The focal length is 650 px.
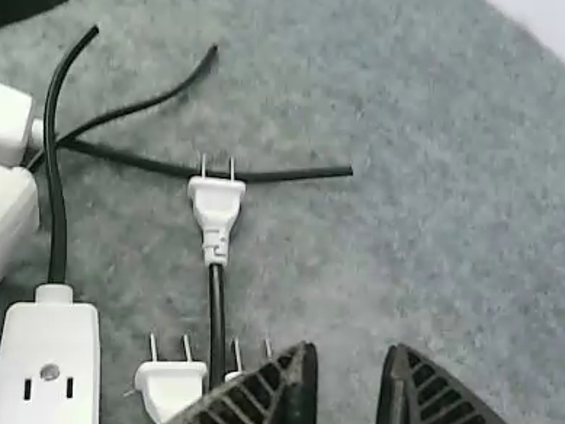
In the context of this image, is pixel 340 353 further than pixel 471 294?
No

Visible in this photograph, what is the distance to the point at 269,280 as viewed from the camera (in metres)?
0.276

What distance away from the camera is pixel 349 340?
0.881 ft

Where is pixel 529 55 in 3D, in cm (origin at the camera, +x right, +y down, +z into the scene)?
(16.3, -10.3, 42.3)

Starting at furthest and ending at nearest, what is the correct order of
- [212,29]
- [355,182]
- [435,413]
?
1. [212,29]
2. [355,182]
3. [435,413]

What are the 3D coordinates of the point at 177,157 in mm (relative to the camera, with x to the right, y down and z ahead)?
(-46, -24, 301)

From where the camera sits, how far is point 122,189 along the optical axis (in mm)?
284

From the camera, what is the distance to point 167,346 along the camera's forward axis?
249 millimetres

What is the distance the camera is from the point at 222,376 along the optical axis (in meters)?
0.243

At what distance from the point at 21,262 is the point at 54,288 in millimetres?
30

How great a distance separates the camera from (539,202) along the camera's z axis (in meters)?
0.346

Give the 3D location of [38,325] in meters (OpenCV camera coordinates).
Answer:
(-0.078, 0.037, 0.222)

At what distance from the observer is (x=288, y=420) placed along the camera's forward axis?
11.6cm

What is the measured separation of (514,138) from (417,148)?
0.228ft

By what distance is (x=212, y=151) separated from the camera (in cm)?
30.7

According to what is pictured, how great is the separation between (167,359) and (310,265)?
0.074 metres

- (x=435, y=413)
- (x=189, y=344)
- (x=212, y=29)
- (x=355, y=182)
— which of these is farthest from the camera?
(x=212, y=29)

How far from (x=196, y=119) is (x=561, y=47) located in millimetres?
270

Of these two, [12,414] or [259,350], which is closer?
[12,414]

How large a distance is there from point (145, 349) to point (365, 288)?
96mm

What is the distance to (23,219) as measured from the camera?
24.7 centimetres

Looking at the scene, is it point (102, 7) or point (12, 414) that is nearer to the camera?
point (12, 414)

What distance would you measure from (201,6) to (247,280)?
165mm
